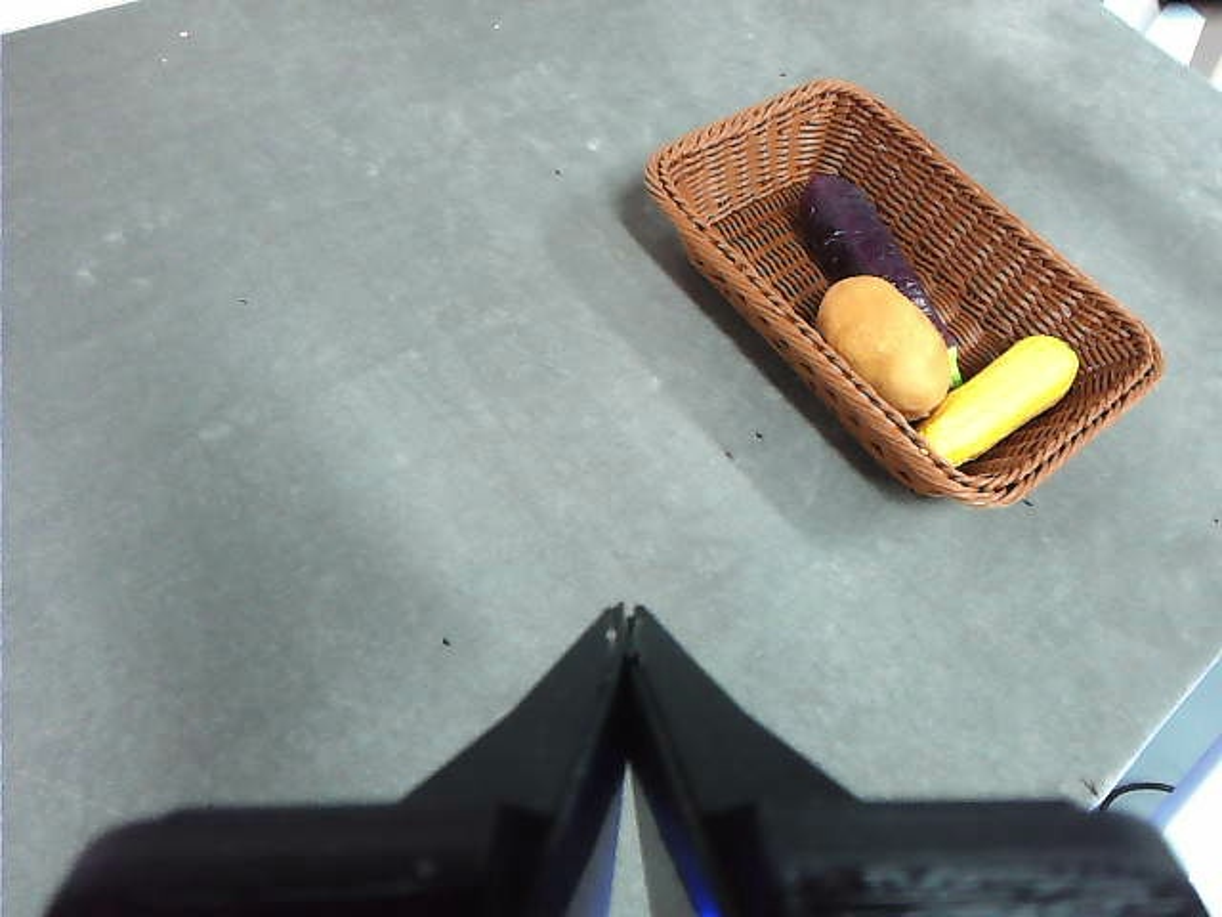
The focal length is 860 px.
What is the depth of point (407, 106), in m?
0.615
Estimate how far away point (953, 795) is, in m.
0.421
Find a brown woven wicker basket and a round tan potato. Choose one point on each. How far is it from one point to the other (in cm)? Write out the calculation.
Brown woven wicker basket: pixel (726, 247), depth ≈ 50.2 cm
Round tan potato: pixel (890, 344), depth ≈ 48.9 cm
Difference in the image plane ≈ 10.8 cm
Depth difference = 50.2 − 48.9 = 1.3 cm
Straight-line distance = √(difference in the image plane² + depth difference²) = √(10.8² + 1.3²) = 10.9 cm
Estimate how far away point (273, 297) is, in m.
0.514
